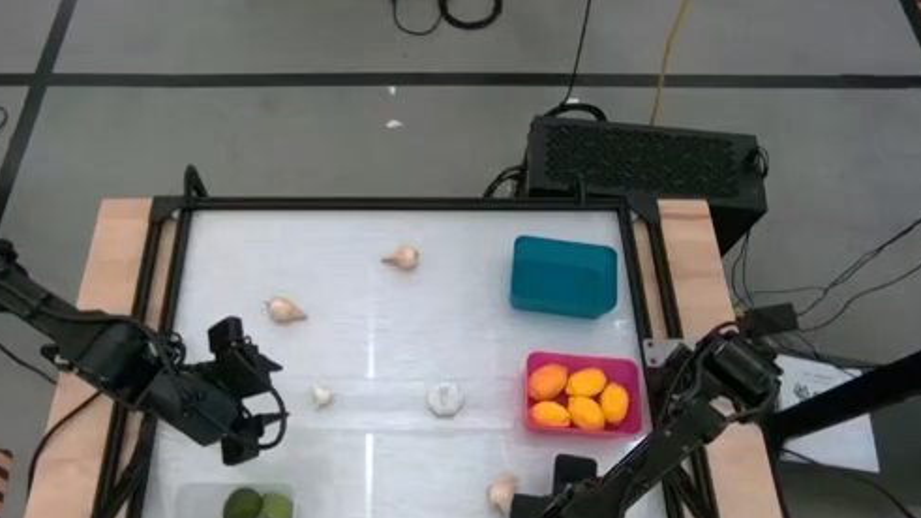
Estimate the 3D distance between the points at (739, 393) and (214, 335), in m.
0.621
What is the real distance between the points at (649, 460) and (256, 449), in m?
0.446
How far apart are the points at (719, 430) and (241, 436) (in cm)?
52.6
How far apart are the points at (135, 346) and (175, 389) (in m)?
0.071
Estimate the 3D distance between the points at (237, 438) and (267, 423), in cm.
5.5
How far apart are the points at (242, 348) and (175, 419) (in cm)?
12.5
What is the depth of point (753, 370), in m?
0.643
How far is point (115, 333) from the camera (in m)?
0.613
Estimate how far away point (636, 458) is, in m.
0.659
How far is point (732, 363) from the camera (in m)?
0.650
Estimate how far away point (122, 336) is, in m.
0.612
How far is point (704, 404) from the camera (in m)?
0.631
